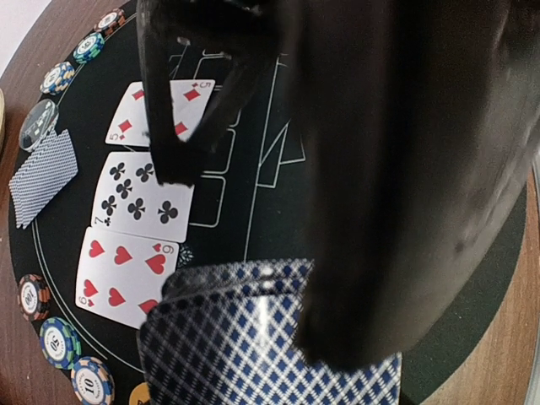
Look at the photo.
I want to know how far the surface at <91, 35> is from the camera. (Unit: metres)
0.235
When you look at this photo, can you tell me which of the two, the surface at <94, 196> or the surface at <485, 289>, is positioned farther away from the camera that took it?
surface at <94, 196>
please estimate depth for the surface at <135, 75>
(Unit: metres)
0.216
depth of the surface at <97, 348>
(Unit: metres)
0.161
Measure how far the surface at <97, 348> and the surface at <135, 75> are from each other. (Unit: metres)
0.230
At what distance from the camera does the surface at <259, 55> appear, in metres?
0.109
